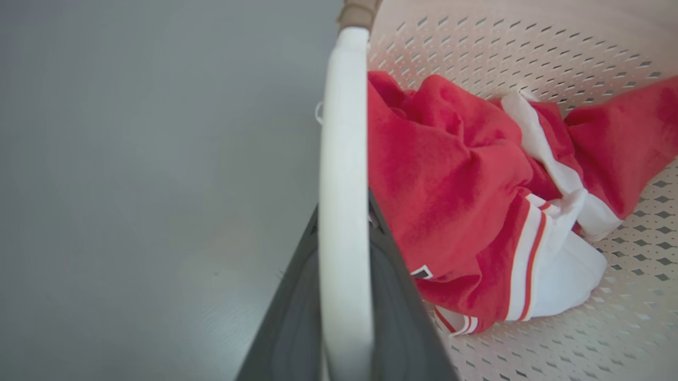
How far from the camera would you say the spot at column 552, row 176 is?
19.4 cm

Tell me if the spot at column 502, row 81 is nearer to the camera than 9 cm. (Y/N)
N

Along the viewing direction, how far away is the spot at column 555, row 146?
20.5 cm

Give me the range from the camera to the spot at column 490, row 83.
22.0 cm

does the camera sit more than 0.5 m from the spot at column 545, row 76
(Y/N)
N

